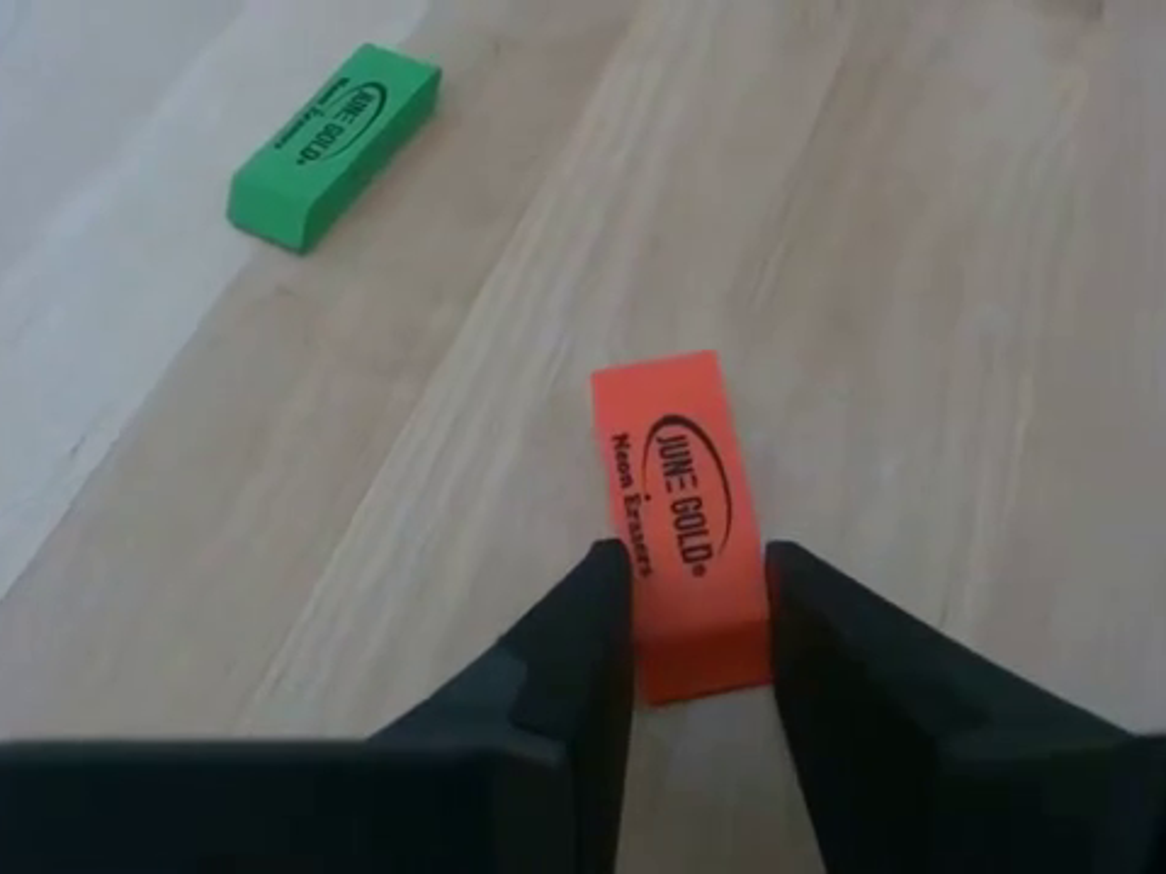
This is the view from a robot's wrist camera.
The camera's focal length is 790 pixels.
distance the green eraser at column 336, row 149 to the red eraser at column 676, row 515 ... 3.8 inches
estimated depth of the red eraser at column 676, row 515 ... 4.3 inches
the green eraser at column 336, row 149 tip-to-tip length ... 1.8 inches
the green eraser at column 336, row 149 distance to camera ... 5.7 inches
